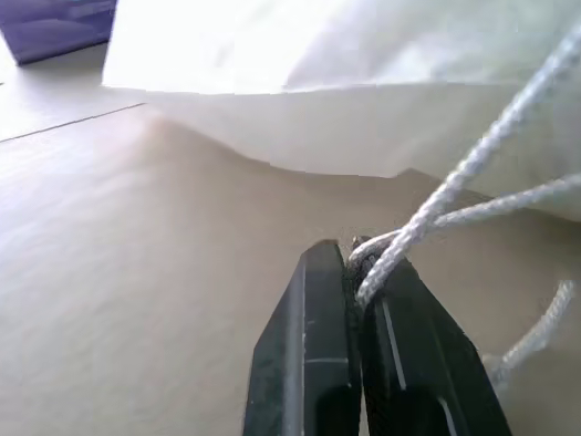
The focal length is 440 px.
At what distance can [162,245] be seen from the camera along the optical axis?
0.498 ft

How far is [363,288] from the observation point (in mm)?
74

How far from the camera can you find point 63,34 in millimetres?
285

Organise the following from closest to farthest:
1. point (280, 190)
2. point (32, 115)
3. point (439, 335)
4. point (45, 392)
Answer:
point (439, 335) < point (45, 392) < point (280, 190) < point (32, 115)

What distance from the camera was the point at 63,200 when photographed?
17.7 cm

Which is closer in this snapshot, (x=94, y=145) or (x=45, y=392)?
(x=45, y=392)

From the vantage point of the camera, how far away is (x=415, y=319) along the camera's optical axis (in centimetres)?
6.7

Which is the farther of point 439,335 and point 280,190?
point 280,190

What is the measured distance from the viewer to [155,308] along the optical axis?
13.1 cm

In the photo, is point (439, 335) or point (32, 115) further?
point (32, 115)

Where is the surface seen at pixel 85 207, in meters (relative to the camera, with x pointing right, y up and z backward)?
(-0.080, 0.004, -0.172)

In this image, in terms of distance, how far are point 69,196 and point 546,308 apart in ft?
0.57

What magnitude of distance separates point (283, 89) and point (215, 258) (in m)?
0.06

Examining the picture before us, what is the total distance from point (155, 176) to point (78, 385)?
9.4 centimetres

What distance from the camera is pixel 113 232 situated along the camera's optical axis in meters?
0.16

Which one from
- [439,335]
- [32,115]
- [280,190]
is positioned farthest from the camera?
[32,115]

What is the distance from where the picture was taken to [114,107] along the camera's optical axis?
23.4cm

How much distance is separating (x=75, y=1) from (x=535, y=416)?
31.5cm

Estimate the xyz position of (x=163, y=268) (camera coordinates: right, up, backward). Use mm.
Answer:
(-41, -16, -143)

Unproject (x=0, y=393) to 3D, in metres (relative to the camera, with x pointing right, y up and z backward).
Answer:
(-0.075, -0.045, -0.113)

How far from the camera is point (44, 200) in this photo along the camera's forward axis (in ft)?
0.58

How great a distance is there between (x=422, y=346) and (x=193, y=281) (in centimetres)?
9.0
